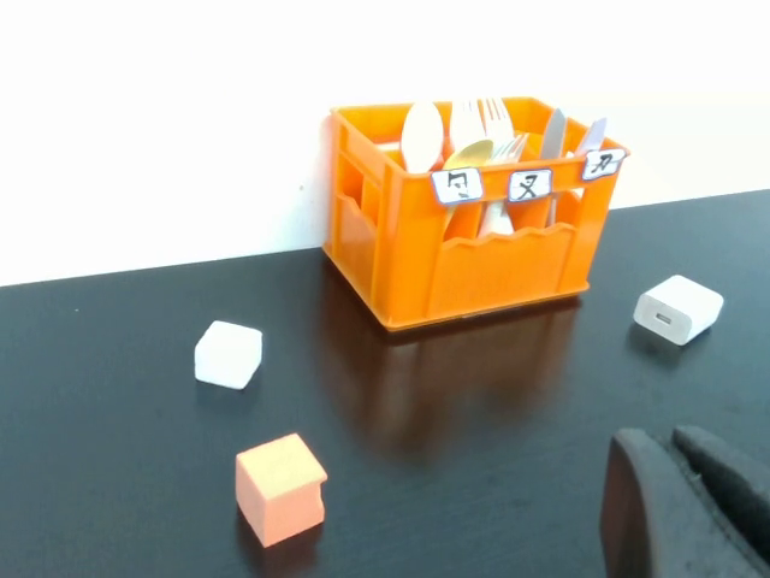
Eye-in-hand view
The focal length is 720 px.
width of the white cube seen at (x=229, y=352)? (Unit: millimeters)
46 millimeters
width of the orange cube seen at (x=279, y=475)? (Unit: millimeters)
52 millimeters
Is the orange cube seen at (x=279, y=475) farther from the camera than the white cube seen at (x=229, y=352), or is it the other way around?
The white cube
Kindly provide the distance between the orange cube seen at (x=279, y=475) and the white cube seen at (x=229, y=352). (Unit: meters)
0.125 meters
